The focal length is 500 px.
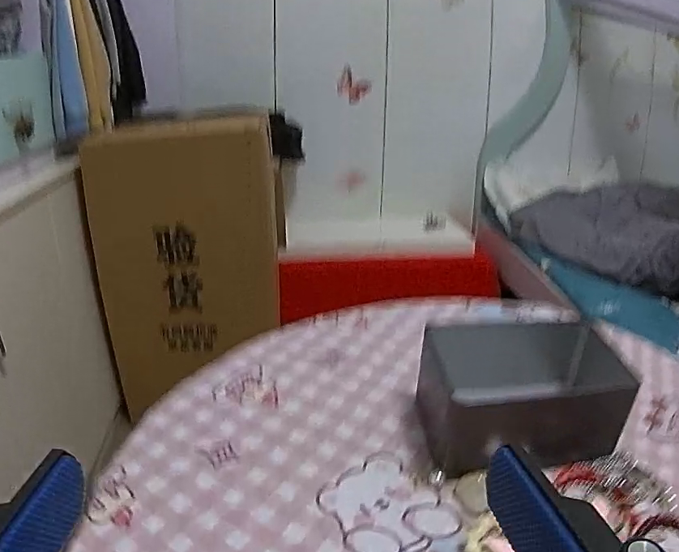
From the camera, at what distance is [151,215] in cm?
109.2

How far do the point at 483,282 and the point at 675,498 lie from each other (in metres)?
1.413

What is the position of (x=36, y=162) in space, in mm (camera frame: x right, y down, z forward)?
(-706, -283, 1011)

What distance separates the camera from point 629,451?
320 mm

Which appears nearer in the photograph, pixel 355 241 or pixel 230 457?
pixel 230 457

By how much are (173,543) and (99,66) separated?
50.35 inches

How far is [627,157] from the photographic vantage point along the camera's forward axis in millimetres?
1876

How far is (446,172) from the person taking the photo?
73.29 inches

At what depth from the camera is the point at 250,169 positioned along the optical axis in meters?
1.080

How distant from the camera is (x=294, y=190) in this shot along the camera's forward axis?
1830 mm

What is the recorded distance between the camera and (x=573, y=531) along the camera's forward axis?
2.85 inches

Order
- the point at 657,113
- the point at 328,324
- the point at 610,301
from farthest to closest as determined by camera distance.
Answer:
1. the point at 657,113
2. the point at 610,301
3. the point at 328,324

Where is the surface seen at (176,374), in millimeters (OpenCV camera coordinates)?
(-433, 259, 1268)

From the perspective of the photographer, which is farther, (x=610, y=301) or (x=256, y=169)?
(x=610, y=301)

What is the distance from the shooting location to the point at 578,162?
6.138 feet

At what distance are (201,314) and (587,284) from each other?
103.6 centimetres

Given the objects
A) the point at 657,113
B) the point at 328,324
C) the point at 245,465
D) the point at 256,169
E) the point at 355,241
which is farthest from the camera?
the point at 657,113

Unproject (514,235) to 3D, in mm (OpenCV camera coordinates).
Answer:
(587, -141, 1612)

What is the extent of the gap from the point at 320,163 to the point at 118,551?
65.71 inches

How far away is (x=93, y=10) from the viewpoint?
1146 mm

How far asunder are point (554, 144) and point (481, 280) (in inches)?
27.09

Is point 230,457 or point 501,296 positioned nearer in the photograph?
point 230,457

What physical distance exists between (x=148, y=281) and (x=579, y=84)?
1.740 meters
